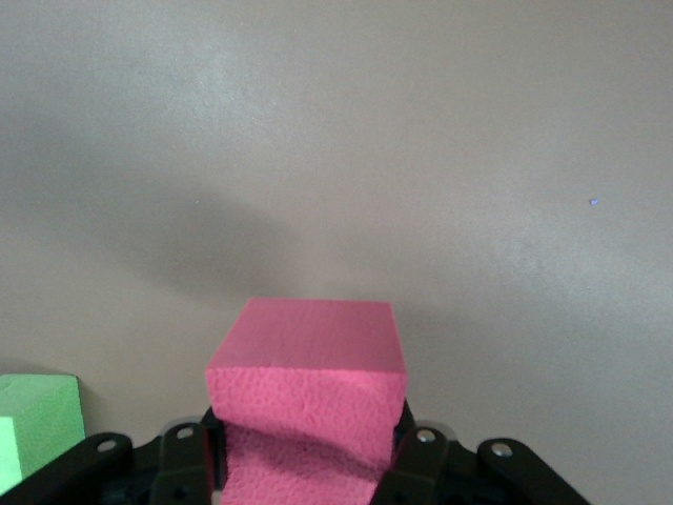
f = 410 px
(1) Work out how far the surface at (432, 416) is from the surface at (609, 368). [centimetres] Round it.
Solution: 14
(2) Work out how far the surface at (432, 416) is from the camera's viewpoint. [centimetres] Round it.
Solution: 32
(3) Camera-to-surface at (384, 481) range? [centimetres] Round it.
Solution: 9
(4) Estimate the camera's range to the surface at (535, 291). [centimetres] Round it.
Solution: 29
